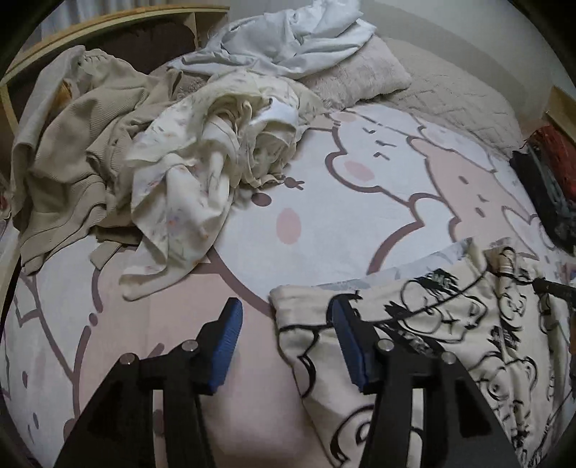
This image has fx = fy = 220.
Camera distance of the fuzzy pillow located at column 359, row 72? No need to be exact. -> Roughly 37cm from the viewpoint.
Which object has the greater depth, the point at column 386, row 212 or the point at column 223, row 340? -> I'd go with the point at column 386, row 212.
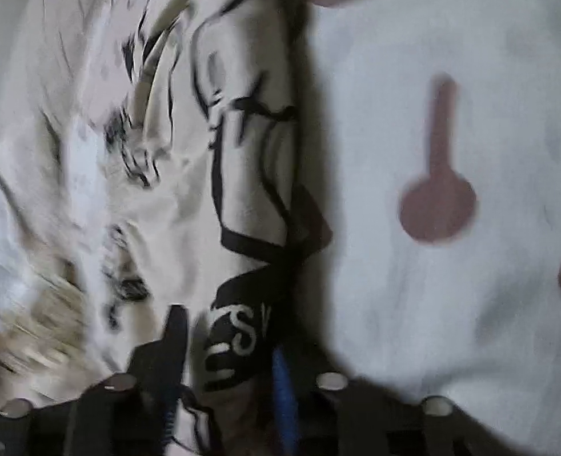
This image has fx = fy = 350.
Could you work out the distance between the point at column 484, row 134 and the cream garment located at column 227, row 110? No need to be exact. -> Looks like 8cm.
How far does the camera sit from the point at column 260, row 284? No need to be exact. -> Roughly 10cm.
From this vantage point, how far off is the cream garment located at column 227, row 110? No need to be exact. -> 11cm, roughly.
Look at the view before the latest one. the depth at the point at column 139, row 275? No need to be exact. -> 16cm from the camera.
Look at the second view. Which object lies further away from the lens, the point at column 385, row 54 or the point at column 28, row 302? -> That would be the point at column 28, row 302.
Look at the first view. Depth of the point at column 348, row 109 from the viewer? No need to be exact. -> Somewhere near 43cm.
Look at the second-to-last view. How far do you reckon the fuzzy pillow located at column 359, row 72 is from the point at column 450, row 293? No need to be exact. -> Around 49cm.
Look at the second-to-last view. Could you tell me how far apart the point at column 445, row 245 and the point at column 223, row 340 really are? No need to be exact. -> It comes to 27cm.
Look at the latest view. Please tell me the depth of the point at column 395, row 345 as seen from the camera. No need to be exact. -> Somewhere near 8cm.
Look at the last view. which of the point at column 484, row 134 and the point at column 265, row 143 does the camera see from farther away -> The point at column 265, row 143 is deeper.
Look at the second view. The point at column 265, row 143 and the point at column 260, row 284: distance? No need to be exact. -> Just about 4cm.
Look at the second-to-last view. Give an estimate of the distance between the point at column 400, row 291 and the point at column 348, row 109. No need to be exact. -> Roughly 44cm in a straight line.
